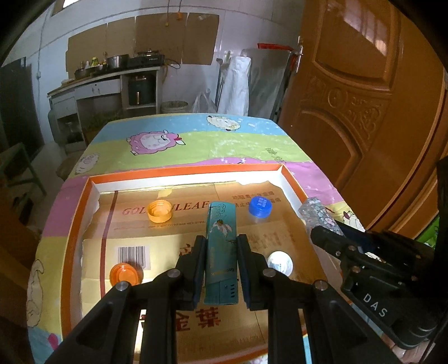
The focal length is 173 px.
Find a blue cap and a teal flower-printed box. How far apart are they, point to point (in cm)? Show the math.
Blue cap: pixel (260, 206), depth ≈ 21.4 cm
Teal flower-printed box: pixel (221, 246), depth ≈ 11.4 cm
Gap across the image ≈ 5.3 cm
Depth gap = 21.4 - 11.4 = 10.0 cm
Total distance = √(gap across the image² + depth gap²) = √(5.3² + 10.0²) = 11.3 cm
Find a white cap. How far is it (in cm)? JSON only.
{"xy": [280, 262], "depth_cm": 16.2}
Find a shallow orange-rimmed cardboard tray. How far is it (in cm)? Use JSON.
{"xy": [184, 169], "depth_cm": 22.7}
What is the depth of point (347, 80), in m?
0.409
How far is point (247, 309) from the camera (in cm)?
13.8
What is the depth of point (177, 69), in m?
1.398
